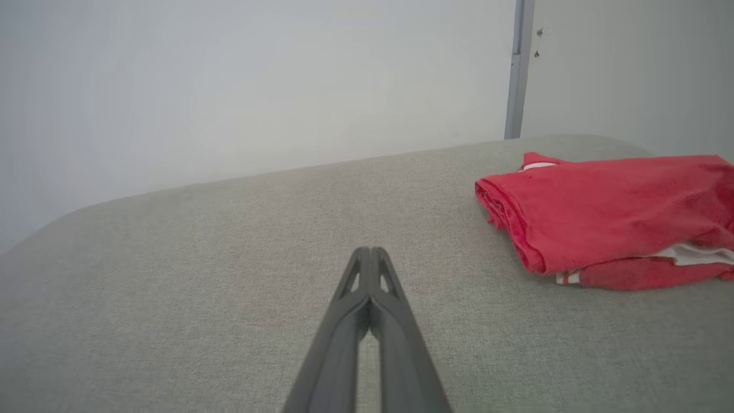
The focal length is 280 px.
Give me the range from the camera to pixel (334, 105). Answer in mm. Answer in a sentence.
The depth of pixel (334, 105) is 587 mm.
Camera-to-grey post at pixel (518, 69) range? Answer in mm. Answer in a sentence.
Relative to the camera, the grey post at pixel (518, 69) sits at a depth of 555 mm.
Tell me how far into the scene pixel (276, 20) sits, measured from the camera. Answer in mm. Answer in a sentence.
From the lens, pixel (276, 20) is about 500 mm away.
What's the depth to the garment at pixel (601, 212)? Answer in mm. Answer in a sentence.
The photo places the garment at pixel (601, 212) at a depth of 209 mm.
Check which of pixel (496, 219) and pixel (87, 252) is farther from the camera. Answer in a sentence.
Of pixel (496, 219) and pixel (87, 252), the more distant from the viewpoint is pixel (87, 252).
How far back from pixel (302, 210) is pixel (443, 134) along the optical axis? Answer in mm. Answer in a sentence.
Behind pixel (302, 210), at a greater camera distance, sits pixel (443, 134), by 271 mm.
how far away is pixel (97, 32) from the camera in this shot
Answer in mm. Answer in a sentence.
Looking through the camera, pixel (97, 32) is about 499 mm away.
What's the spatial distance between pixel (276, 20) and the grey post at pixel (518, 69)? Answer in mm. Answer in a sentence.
The straight-line distance between pixel (276, 20) and the grey post at pixel (518, 69) is 474 mm.
